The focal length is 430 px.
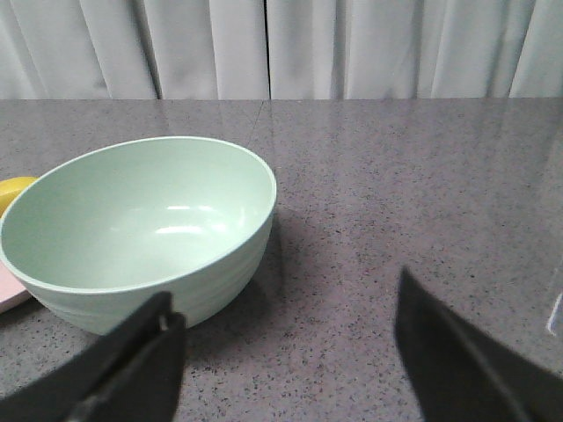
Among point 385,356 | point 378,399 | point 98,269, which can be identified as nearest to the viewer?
point 378,399

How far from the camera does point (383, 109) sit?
677 millimetres

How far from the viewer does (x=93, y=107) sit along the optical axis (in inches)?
28.99

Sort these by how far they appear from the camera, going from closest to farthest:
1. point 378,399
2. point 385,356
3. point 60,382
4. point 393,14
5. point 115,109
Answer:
point 60,382, point 378,399, point 385,356, point 393,14, point 115,109

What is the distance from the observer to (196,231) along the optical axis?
408 mm

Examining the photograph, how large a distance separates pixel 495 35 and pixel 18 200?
0.653 meters

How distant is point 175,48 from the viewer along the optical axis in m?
0.706

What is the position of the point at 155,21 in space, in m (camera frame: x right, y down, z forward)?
(-0.192, -0.280, 0.680)

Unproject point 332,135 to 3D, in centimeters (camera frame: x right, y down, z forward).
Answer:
(7.5, -9.1, 60.9)

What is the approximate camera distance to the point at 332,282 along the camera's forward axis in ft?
1.222

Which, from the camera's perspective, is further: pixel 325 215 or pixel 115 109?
pixel 115 109

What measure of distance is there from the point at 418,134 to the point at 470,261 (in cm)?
25.9

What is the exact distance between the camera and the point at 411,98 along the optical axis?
0.710 m

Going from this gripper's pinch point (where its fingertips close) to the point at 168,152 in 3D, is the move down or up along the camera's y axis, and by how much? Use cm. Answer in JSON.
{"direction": "up", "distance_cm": 7.7}

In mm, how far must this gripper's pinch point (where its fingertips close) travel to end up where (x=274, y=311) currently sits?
239

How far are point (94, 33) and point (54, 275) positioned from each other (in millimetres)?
503

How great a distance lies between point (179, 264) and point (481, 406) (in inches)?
13.33

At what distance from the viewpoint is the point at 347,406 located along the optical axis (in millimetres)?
281

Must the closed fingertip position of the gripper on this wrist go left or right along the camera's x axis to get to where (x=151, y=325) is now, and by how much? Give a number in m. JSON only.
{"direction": "left", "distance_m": 0.030}

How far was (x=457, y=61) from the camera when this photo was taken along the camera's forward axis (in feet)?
2.202

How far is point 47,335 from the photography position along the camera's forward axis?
0.341 metres

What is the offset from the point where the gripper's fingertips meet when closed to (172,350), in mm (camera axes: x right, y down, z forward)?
(-29, 4, -11)

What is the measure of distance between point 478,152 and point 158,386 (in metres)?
0.541

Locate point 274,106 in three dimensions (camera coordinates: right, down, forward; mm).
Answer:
(-6, -154, 707)

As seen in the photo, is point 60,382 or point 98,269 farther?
point 98,269

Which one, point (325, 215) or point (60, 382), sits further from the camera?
point (325, 215)

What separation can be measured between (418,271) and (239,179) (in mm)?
176
